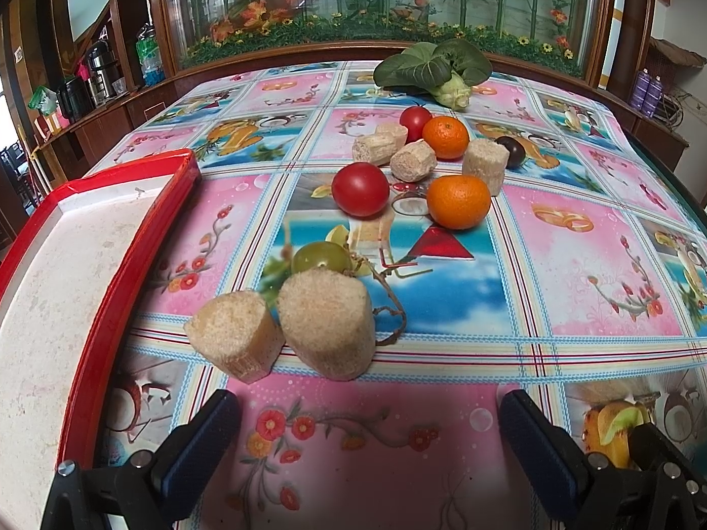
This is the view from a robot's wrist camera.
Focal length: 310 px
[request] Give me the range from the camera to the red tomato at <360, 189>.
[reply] 15.6 cm
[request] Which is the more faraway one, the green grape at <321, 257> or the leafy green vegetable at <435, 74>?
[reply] the leafy green vegetable
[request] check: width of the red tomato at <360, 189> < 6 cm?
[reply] yes
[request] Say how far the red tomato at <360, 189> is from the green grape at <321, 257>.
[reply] 5.4 cm
